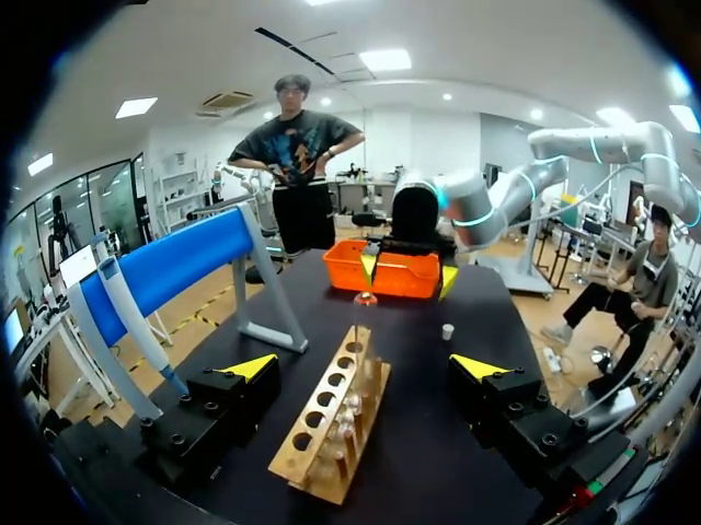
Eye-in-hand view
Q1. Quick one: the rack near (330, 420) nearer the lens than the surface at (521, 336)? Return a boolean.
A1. True

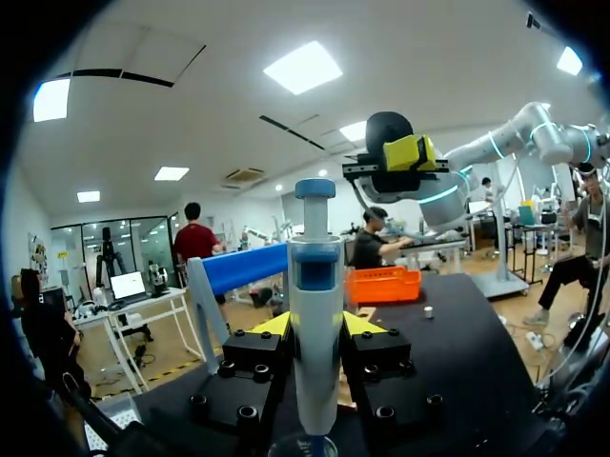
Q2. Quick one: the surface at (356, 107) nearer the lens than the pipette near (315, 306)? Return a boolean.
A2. False

